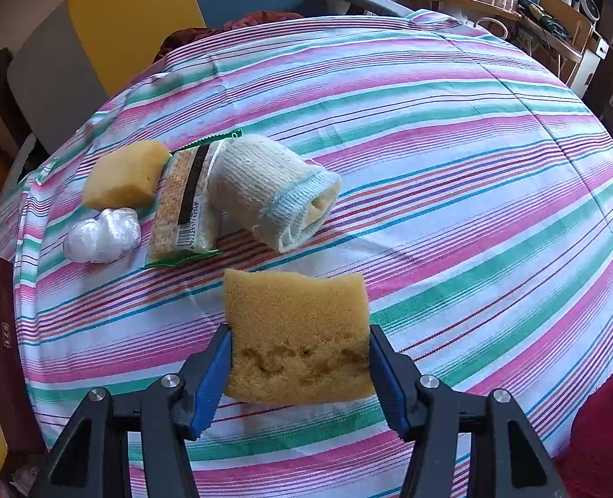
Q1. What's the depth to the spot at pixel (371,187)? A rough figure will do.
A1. around 0.17 metres

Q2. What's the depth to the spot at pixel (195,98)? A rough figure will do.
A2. around 0.24 metres

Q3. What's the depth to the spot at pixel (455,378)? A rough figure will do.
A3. around 0.11 metres

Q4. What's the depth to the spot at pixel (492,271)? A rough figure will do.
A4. around 0.14 metres

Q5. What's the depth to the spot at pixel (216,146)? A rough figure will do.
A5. around 0.18 metres

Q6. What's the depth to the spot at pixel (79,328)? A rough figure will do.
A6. around 0.15 metres

